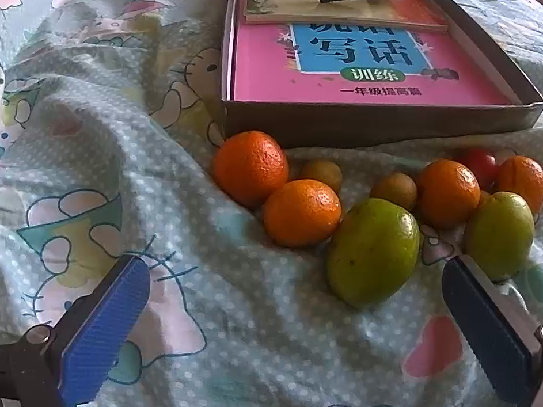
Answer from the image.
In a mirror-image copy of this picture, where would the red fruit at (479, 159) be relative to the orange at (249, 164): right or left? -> left
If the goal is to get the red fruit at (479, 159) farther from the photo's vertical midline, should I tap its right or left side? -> left
